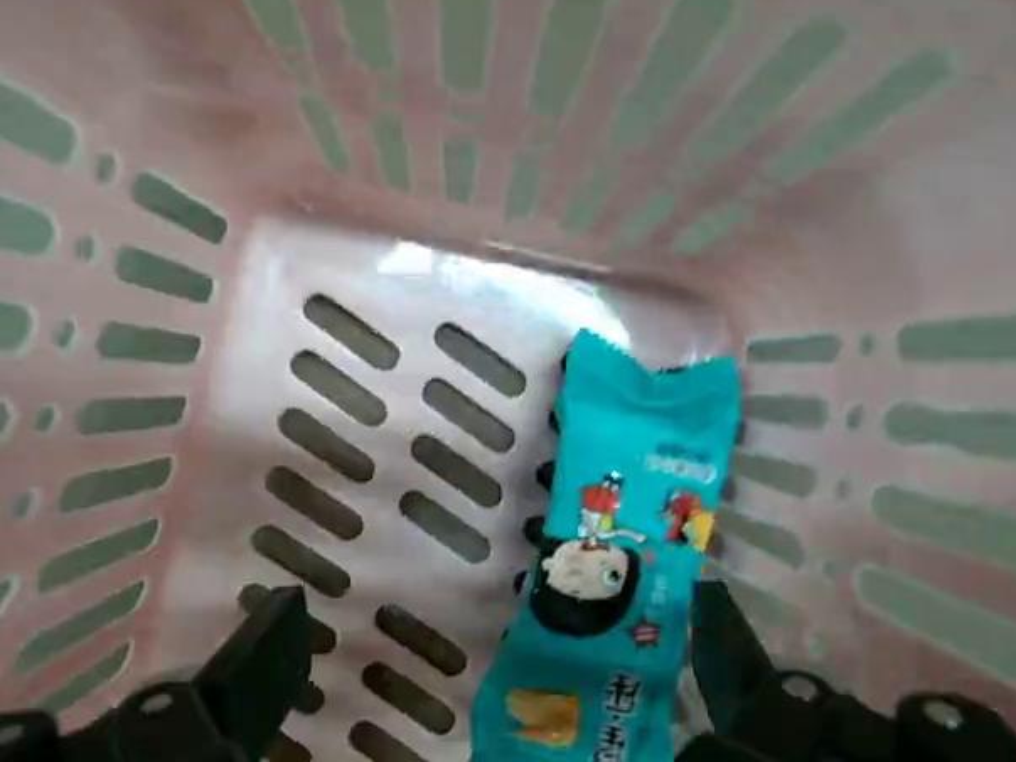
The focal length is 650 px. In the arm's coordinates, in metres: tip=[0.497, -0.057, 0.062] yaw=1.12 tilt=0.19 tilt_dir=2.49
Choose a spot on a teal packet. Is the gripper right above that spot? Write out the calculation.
Teal packet: pixel (578, 685)
Where the gripper would land: (509, 544)
Error right in the image ≈ 0.019 m
Error up in the image ≈ -0.032 m
Image right, in the arm's axes = (cos(yaw), sin(yaw)) = (cos(1.12), sin(1.12)) = (0.436, 0.900)
Image up, in the arm's axes = (-sin(yaw), cos(yaw)) = (-0.900, 0.436)
Move = error right × image right + error up × image up = 0.019 × (0.436, 0.900) + (-0.032) × (-0.900, 0.436) = (0.037, 0.003) m
Target = tip + move = (0.497, -0.057) + (0.037, 0.003) = (0.534, -0.054) m
Distance to move = √(0.037² + 0.003²) = 0.037 m
Lined up (within 0.02 m)? 0.037 ≥ 0.02, so no
